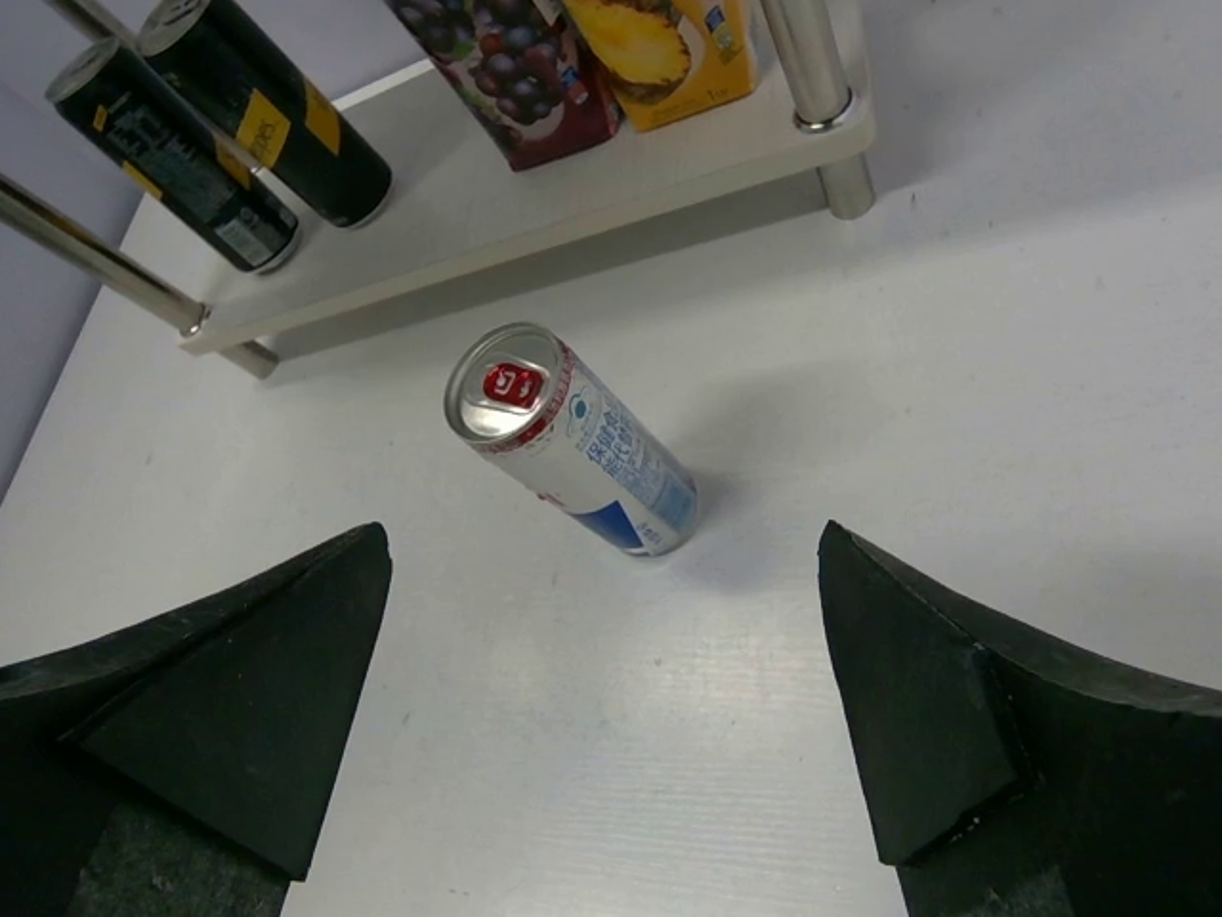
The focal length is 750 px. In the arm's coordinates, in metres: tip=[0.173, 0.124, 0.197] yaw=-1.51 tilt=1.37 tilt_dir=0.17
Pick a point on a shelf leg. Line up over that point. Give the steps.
Shelf leg: pixel (821, 85)
Going straight down, the gripper lands at: (833, 696)
Offset right in the image ≈ 0.043 m
Offset up in the image ≈ 0.248 m
Image right, in the arm's axes = (cos(yaw), sin(yaw)) = (cos(-1.51), sin(-1.51)) = (0.061, -0.998)
Image up, in the arm's axes = (-sin(yaw), cos(yaw)) = (0.998, 0.061)
Move = offset right · image right + offset up · image up = 0.043 · (0.061, -0.998) + 0.248 · (0.998, 0.061) = (0.250, -0.028) m
New position = tip + move = (0.173, 0.124) + (0.250, -0.028) = (0.423, 0.096) m
Length of the move = √(0.250² + (-0.028)²) = 0.252 m
Lined up to begin with (within 0.02 m)? 0.252 ≥ 0.02, so no
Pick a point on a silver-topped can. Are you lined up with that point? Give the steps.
Silver-topped can: pixel (527, 405)
Going straight down, the gripper lands at: (833, 696)
Offset right in the image ≈ -0.067 m
Offset up in the image ≈ 0.084 m
Image right, in the arm's axes = (cos(yaw), sin(yaw)) = (cos(-1.51), sin(-1.51)) = (0.061, -0.998)
Image up, in the arm's axes = (-sin(yaw), cos(yaw)) = (0.998, 0.061)
Move = offset right · image right + offset up · image up = -0.067 · (0.061, -0.998) + 0.084 · (0.998, 0.061) = (0.080, 0.072) m
New position = tip + move = (0.173, 0.124) + (0.080, 0.072) = (0.253, 0.196) m
Length of the move = √(0.080² + 0.072²) = 0.108 m
Lined up (within 0.02 m)? 0.108 ≥ 0.02, so no
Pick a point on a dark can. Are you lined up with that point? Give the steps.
Dark can: pixel (205, 46)
Going straight down, the gripper lands at: (833, 696)
Offset right in the image ≈ -0.240 m
Offset up in the image ≈ 0.308 m
Image right, in the arm's axes = (cos(yaw), sin(yaw)) = (cos(-1.51), sin(-1.51)) = (0.061, -0.998)
Image up, in the arm's axes = (-sin(yaw), cos(yaw)) = (0.998, 0.061)
Move = offset right · image right + offset up · image up = -0.240 · (0.061, -0.998) + 0.308 · (0.998, 0.061) = (0.293, 0.258) m
New position = tip + move = (0.173, 0.124) + (0.293, 0.258) = (0.466, 0.382) m
Length of the move = √(0.293² + 0.258²) = 0.390 m
Lined up (within 0.02 m)? 0.390 ≥ 0.02, so no
